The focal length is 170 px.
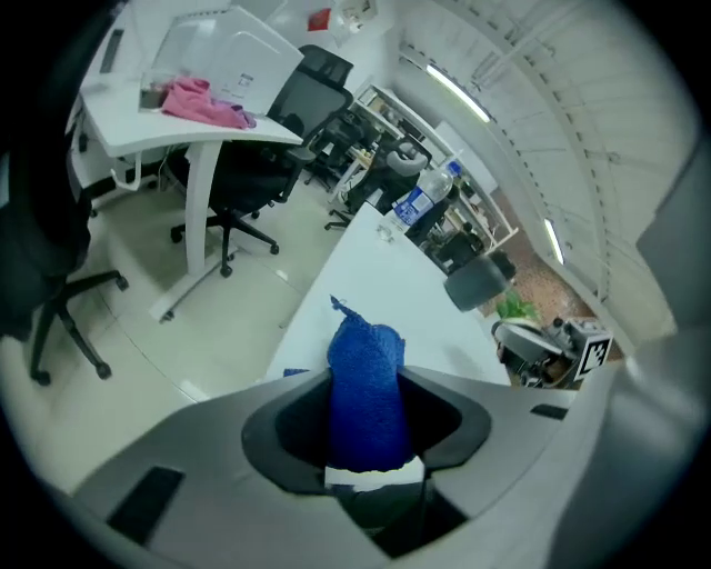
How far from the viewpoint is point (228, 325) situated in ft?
2.078

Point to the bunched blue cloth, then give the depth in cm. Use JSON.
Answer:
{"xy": [366, 389], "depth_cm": 8.1}

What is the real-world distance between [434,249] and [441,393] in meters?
2.546

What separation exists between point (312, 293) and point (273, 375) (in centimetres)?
8.7

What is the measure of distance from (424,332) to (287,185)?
0.785m

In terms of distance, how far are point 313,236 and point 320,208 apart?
619 millimetres

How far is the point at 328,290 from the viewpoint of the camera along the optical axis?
7.40 inches

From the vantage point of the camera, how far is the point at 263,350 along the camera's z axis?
676mm

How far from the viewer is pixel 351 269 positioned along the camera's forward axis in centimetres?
24.2

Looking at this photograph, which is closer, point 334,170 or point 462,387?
point 462,387

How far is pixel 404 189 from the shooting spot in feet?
4.388

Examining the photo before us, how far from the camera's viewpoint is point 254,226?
3.509 feet

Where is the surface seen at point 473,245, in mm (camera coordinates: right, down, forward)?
(1491, -460, 1892)

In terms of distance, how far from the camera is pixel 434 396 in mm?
66

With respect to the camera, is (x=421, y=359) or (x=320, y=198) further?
(x=320, y=198)

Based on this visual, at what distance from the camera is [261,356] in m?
0.656

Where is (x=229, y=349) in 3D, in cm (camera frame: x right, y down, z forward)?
(-54.9, 29.4, 58.3)

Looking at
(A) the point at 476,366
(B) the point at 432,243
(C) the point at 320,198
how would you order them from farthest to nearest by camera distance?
(B) the point at 432,243, (C) the point at 320,198, (A) the point at 476,366
